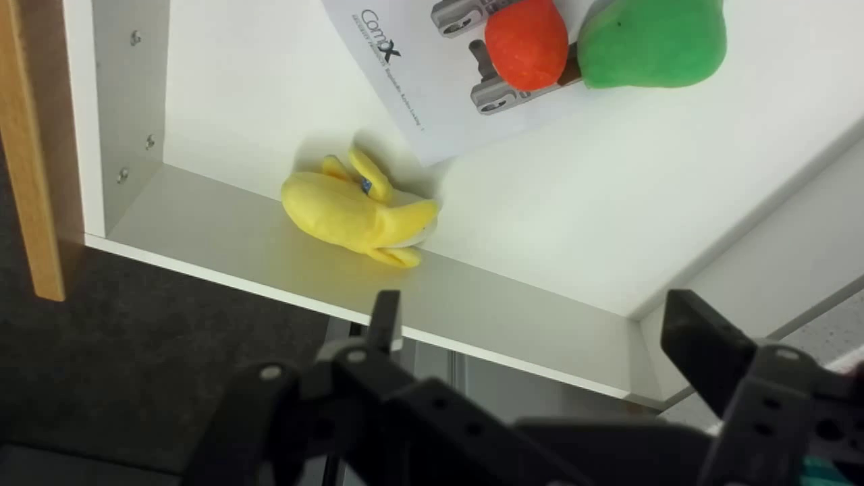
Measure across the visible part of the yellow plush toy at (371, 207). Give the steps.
Physical size ≈ 12.0 cm
Opposite edges: (292, 174), (430, 232)
Apparent size = √((430 - 292)² + (232 - 174)²) = 150 px
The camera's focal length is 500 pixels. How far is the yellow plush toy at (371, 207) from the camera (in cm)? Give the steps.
Depth = focal length · physical size / apparent size = 500 · 12.0 / 150 = 40.0 cm
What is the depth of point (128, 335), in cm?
180.5
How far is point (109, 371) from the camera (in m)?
1.97
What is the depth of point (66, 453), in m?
2.48
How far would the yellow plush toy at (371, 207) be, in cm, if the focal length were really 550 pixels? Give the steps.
Depth = focal length · physical size / apparent size = 550 · 12.0 / 150 = 44.0 cm
